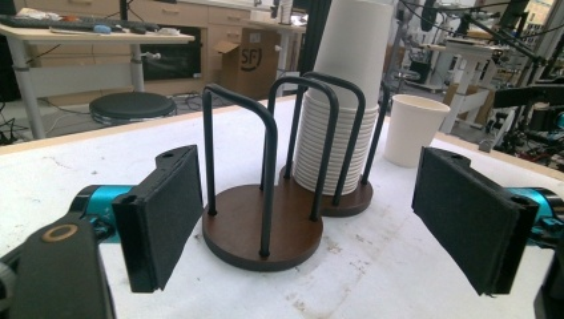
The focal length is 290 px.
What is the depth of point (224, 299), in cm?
19.5
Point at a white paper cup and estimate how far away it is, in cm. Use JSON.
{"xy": [419, 113], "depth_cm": 38.1}
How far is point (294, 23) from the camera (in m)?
2.493
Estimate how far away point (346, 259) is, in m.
0.241
